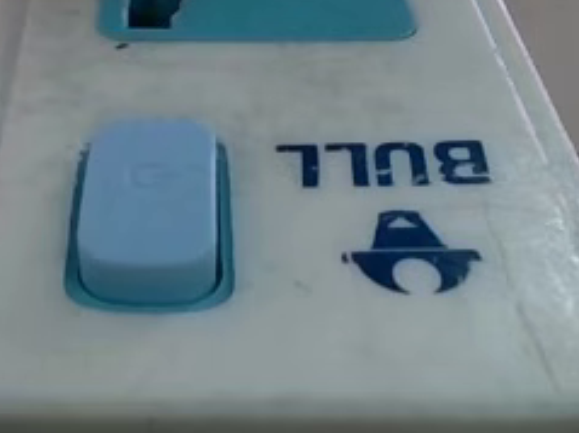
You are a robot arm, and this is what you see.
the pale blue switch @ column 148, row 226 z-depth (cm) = 7.2
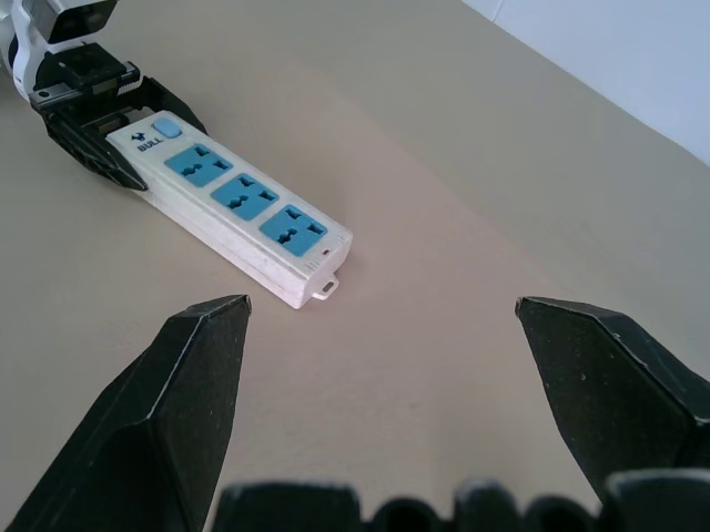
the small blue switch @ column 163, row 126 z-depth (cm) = 30.4
